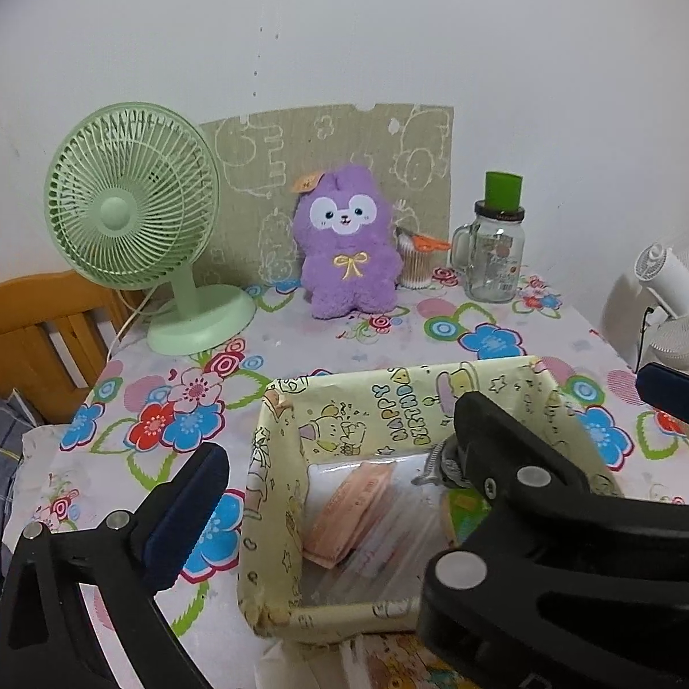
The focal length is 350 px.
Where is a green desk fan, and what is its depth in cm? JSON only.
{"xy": [132, 189], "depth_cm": 25.6}
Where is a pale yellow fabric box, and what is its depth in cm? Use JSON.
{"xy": [380, 414], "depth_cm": 24.3}
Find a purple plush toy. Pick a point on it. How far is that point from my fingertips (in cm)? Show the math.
Where the fingertips would meet: at (371, 437), depth ≈ 13.1 cm
Purple plush toy: at (341, 223), depth ≈ 44.4 cm
Forward = object depth − fingertip depth = 44.4 − 13.1 = 31.3 cm
Right of the fingertips ≈ -4.0 cm
Down from the fingertips ≈ -19.6 cm
Total distance = √(forward² + right² + down²) = √(31.3² + (-4.0)² + (-19.6)²) = 37.1 cm
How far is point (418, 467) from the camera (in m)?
0.264
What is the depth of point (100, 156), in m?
0.226
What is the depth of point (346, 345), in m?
0.426
